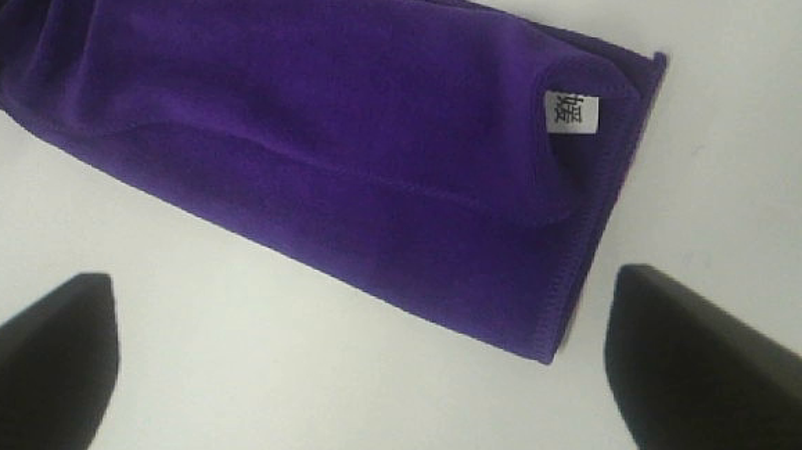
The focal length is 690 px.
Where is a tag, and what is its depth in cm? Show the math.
Location: (572, 114)
Opposite edges: (546, 112), (597, 112)
Span in the image = 597 − 546 = 51 px
True span ≈ 1.8 cm
Depth = focal length × true span / span in the image = 690 × 1.8 / 51 = 24.4 cm
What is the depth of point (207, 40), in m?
0.295
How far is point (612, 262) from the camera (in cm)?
25.4
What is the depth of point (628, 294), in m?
0.112
